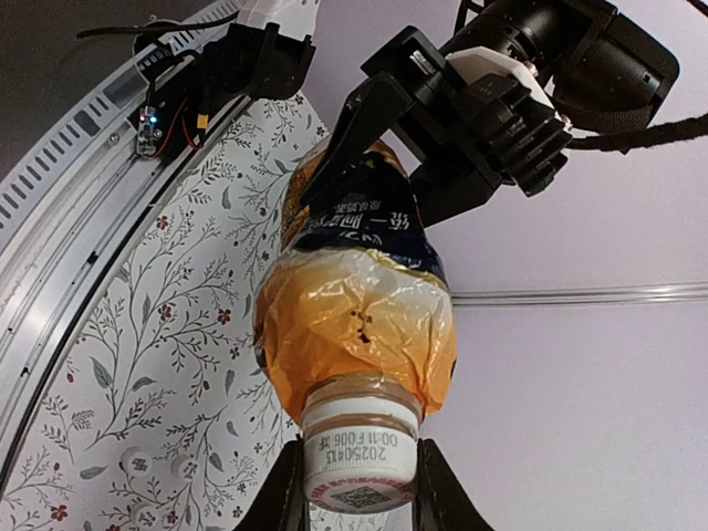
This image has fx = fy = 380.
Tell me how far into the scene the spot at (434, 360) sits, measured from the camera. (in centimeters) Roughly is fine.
10 centimeters.

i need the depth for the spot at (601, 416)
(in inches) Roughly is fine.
24 inches.

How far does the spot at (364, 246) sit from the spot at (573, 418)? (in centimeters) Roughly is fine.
77 centimeters.

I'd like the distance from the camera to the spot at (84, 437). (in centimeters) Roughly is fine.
26 centimeters.

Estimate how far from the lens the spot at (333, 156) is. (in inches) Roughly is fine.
7 inches.

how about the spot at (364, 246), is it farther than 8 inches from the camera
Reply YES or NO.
NO.

